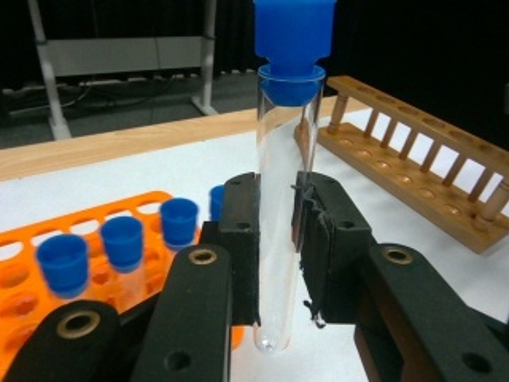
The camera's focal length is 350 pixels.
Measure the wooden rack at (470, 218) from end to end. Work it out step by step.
Physical span ~ 21.4 cm
Edges: (331, 121), (503, 207)
Span in the image = sqrt((503 - 331)**2 + (207 - 121)**2) = 192 px
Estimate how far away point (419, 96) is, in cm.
115.7
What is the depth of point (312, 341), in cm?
23.2
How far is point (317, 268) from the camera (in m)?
0.082
